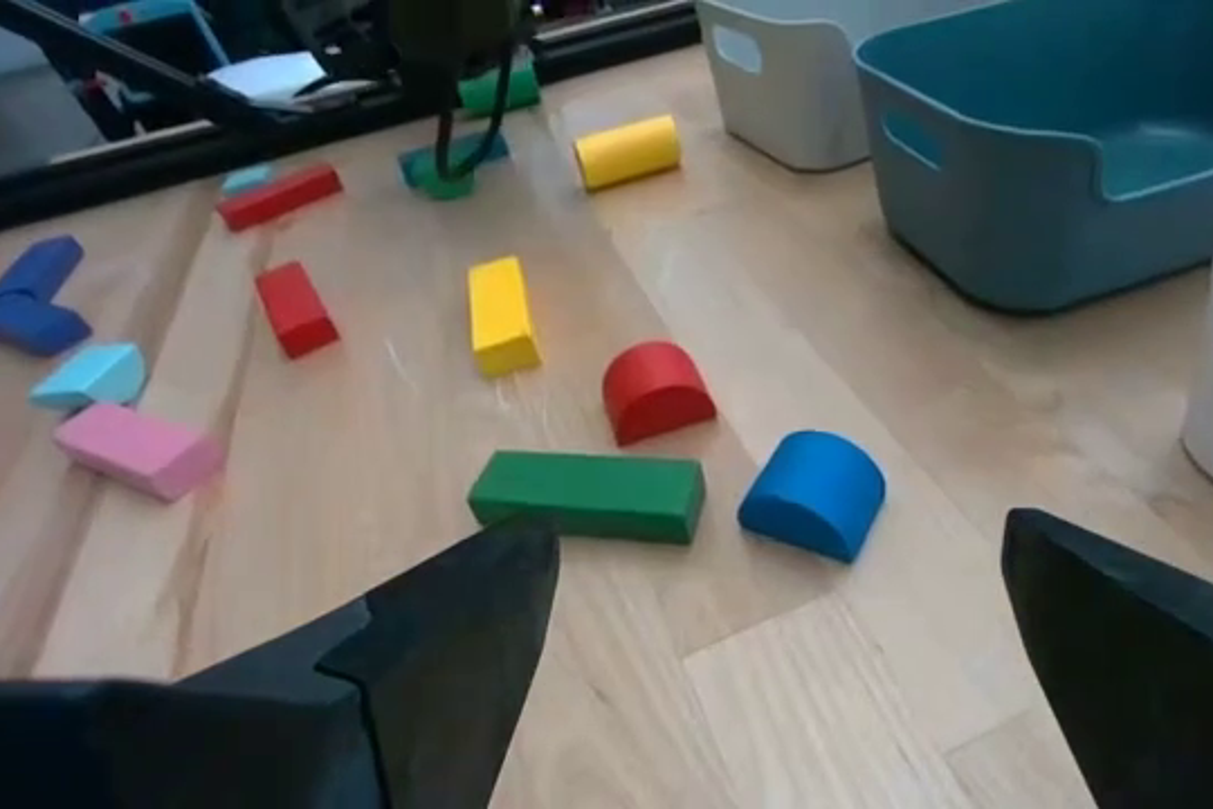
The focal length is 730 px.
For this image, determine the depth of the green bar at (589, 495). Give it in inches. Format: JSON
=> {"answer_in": 8.9}
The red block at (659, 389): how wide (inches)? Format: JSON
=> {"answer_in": 1.4}
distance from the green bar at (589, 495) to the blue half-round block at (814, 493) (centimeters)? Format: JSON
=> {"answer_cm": 7.0}
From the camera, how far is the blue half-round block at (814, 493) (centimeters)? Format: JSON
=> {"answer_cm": 20.6}
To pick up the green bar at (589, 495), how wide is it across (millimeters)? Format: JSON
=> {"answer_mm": 26}
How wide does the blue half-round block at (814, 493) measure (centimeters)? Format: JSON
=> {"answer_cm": 3.6}
